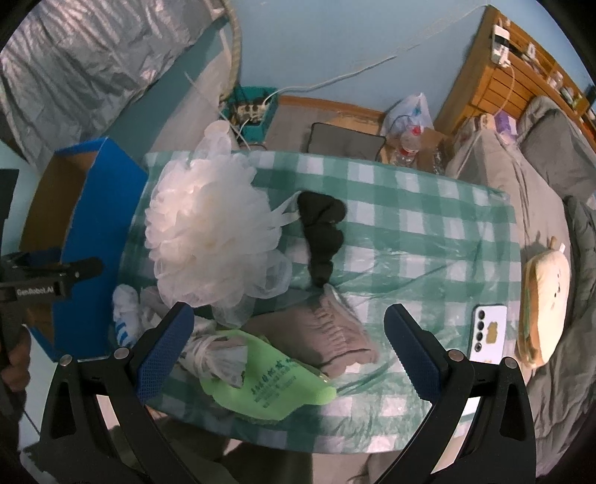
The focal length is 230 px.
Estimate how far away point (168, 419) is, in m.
0.206
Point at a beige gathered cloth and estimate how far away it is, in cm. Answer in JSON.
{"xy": [335, 335], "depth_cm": 18.4}
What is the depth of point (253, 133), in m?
1.075
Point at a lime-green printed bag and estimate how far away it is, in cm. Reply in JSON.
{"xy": [272, 384], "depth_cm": 15.6}
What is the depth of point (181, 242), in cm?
18.0
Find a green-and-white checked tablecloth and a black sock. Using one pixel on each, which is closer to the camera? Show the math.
Green-and-white checked tablecloth: at (410, 209), depth ≈ 26.6 cm
Black sock: at (320, 238), depth ≈ 23.4 cm
Depths: 23.4 < 26.6
Closer: black sock
